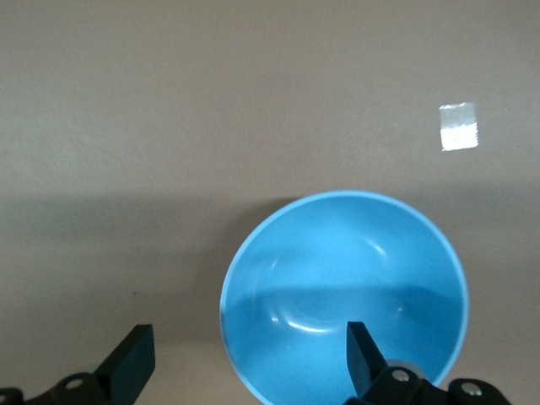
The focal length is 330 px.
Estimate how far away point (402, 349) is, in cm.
20.4
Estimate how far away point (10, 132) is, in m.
0.22
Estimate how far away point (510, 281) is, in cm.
23.3
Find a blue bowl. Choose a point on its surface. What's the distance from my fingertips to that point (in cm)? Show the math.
Where the fingertips would meet: pixel (252, 329), depth ≈ 16.4 cm
Blue bowl: pixel (338, 257), depth ≈ 22.0 cm
Ahead = object depth − fingertip depth = 22.0 − 16.4 = 5.6 cm
Right of the fingertips ≈ 5.5 cm
Down from the fingertips ≈ -2.7 cm
Straight-line distance = √(ahead² + right² + down²) = √(5.6² + 5.5² + (-2.7)²) = 8.3 cm
